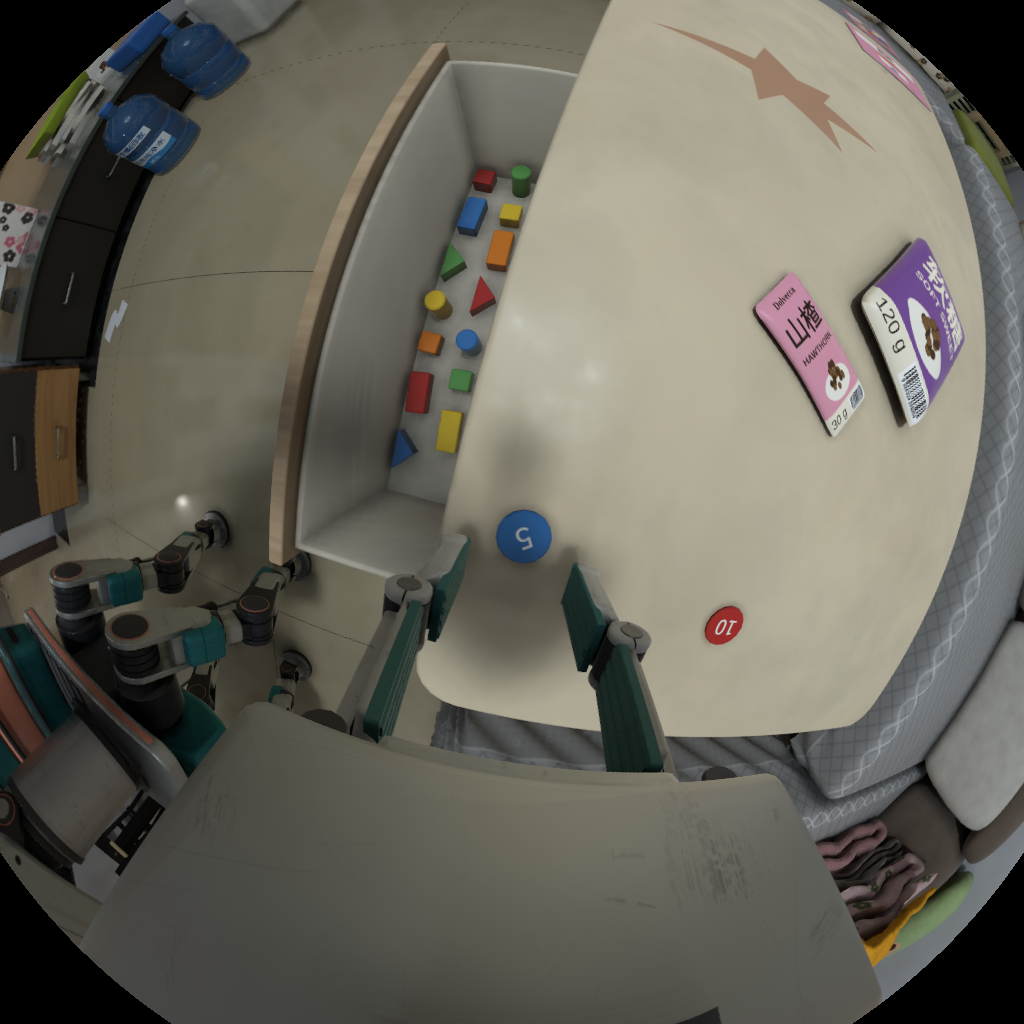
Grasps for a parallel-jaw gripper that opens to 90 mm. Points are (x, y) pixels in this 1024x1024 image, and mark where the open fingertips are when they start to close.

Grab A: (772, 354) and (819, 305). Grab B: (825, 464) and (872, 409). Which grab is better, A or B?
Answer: A

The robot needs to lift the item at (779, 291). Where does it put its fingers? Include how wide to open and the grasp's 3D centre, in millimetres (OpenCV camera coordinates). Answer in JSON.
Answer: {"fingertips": [[790, 384], [835, 328]], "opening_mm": 77, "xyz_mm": [225, -116, 192]}

